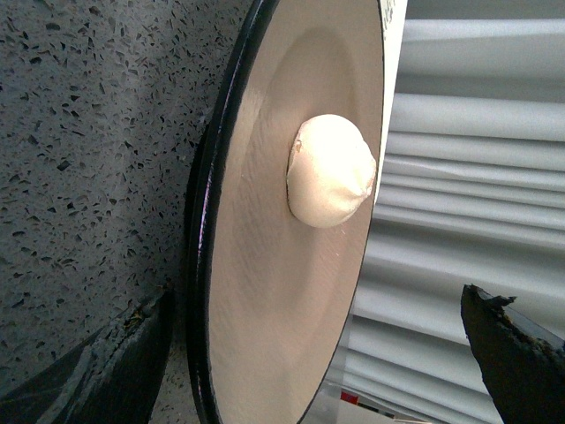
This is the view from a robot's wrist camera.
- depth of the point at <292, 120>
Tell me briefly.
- Approximately 16.9 cm.
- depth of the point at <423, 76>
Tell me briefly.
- Approximately 56.6 cm.
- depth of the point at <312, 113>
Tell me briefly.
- Approximately 18.3 cm.
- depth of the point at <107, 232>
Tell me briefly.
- Approximately 10.7 cm.
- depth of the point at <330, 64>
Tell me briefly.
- Approximately 17.7 cm.
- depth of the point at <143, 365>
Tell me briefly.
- Approximately 8.1 cm.
